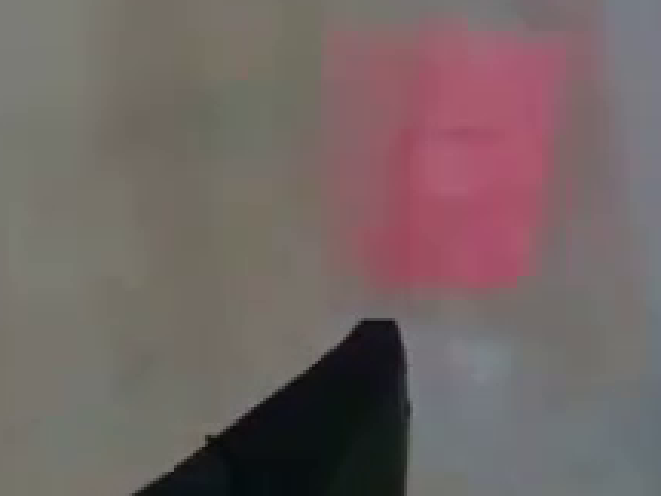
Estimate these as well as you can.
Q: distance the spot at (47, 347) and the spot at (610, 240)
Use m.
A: 0.181 m.
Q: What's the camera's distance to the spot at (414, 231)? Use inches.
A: 12.7 in.
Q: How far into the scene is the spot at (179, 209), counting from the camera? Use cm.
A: 31.8 cm.
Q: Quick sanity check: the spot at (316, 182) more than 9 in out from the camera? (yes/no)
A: Yes.
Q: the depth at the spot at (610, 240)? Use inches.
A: 12.9 in.
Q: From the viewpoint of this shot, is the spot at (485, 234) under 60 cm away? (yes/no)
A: Yes.
